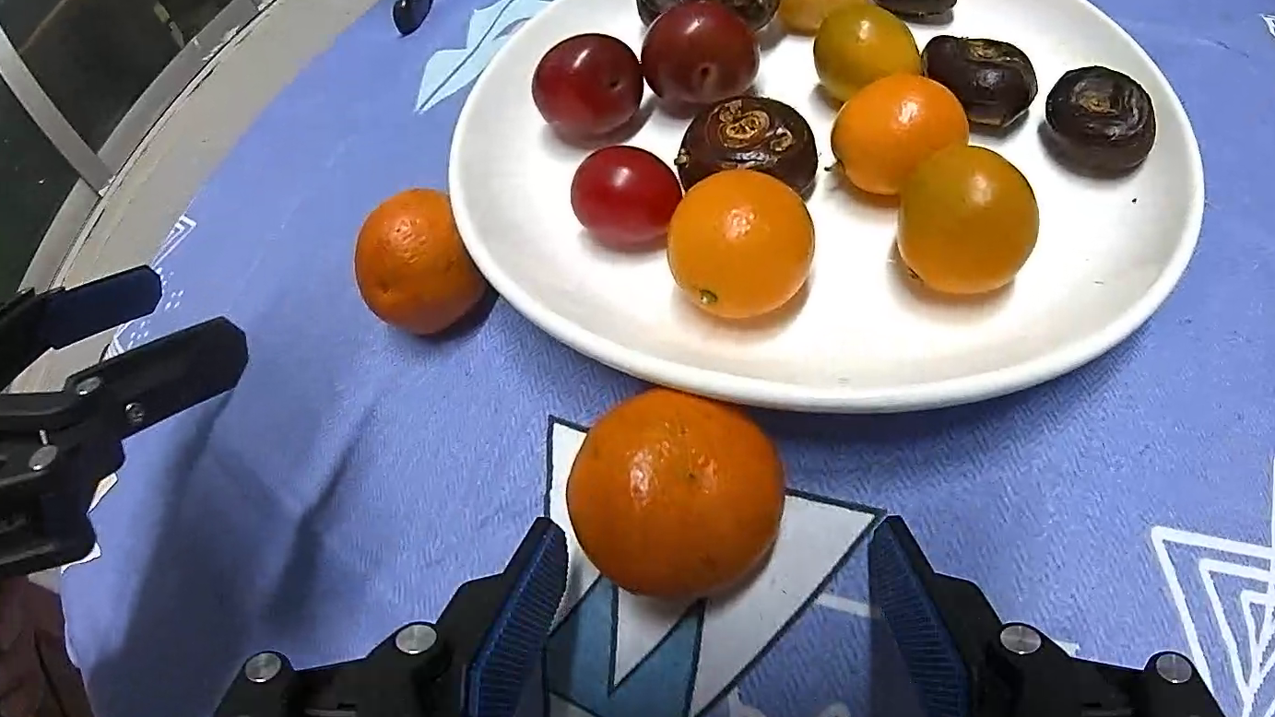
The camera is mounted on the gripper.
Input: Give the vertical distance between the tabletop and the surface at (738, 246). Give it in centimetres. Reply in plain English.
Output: The surface at (738, 246) is 3.5 cm above the tabletop.
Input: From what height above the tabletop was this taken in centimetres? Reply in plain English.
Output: The camera is 13.3 cm above the tabletop.
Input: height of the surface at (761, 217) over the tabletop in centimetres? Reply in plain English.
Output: The surface at (761, 217) is 3.7 cm above the tabletop.
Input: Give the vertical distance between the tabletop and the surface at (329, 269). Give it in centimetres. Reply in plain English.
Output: Relative to the tabletop, the height of the surface at (329, 269) is 0.0 cm.
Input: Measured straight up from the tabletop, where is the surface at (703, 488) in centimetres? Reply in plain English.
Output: Measured up from the tabletop, the surface at (703, 488) is at 3.4 cm.
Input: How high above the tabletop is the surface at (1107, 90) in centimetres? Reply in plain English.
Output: Relative to the tabletop, the height of the surface at (1107, 90) is 3.2 cm.
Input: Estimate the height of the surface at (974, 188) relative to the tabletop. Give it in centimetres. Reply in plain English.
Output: The surface at (974, 188) is 3.9 cm above the tabletop.
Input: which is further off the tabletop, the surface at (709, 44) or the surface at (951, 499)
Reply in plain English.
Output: The one that's higher is the surface at (709, 44).
